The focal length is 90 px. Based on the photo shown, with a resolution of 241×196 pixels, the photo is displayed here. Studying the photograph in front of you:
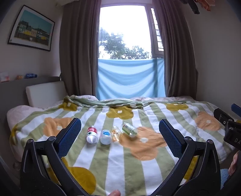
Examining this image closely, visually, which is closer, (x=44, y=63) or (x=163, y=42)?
(x=44, y=63)

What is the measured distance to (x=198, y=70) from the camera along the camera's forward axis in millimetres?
988

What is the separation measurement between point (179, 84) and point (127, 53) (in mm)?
906

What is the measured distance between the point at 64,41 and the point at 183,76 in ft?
6.079

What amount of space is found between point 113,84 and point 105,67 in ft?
0.886

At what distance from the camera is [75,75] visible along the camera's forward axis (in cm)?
119.5

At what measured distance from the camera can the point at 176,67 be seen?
43.14 inches

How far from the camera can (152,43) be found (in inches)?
46.32

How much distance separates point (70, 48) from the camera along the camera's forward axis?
108.6cm

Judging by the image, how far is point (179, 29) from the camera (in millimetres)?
853

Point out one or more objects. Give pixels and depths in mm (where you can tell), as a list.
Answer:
- yellow-printed cup (115,133)
- flowered blanket (120,158)
- green-labelled cup (129,129)
- blue-labelled cup (106,136)
- blue cloth (129,78): 1329 mm
- white headboard cushion (45,93): 739 mm

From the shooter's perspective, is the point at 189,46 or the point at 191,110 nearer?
the point at 191,110

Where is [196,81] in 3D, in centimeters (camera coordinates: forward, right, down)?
(107.9, 118.7, -19.1)

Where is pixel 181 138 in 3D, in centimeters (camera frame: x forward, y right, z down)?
(6.1, 5.3, 3.9)

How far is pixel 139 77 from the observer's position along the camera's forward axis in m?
1.337

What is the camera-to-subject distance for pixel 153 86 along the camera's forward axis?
1384 millimetres

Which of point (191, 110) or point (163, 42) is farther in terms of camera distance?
point (163, 42)

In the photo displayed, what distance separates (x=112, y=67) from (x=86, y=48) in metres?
0.460
